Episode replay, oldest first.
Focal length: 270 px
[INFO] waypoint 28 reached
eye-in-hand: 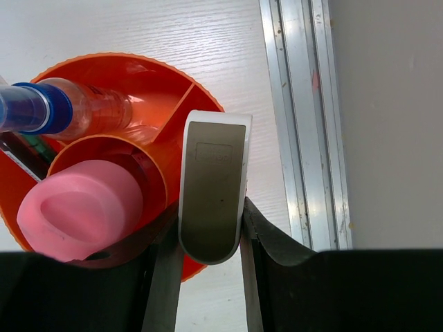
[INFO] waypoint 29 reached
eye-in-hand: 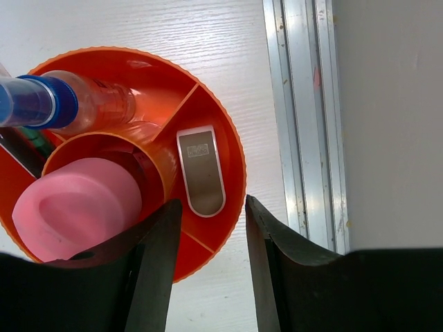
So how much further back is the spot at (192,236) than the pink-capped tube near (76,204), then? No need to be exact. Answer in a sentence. The spot at (192,236) is farther from the camera than the pink-capped tube near (76,204) by 71 millimetres.
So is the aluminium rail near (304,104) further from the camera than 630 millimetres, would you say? no
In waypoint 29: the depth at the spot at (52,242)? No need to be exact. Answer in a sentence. The spot at (52,242) lies at roughly 98 millimetres from the camera.
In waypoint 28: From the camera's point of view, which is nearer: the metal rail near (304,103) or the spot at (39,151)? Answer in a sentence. For the metal rail near (304,103) versus the spot at (39,151), closer to the camera is the spot at (39,151).
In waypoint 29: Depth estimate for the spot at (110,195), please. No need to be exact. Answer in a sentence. From the look of it, the spot at (110,195) is 106 millimetres from the camera.
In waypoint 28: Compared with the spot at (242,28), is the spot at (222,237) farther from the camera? no
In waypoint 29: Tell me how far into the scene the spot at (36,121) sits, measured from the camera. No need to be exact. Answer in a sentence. The distance from the camera to the spot at (36,121) is 104 millimetres.
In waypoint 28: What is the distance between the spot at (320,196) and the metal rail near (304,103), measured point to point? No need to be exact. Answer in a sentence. The spot at (320,196) and the metal rail near (304,103) are 99 millimetres apart.
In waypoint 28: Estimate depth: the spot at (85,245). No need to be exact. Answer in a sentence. The estimated depth of the spot at (85,245) from the camera is 100 millimetres.
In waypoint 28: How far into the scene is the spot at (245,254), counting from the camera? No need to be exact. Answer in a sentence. The spot at (245,254) has a depth from the camera of 121 millimetres.
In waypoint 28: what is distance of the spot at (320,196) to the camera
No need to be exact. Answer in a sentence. From the lens, the spot at (320,196) is about 291 millimetres away.
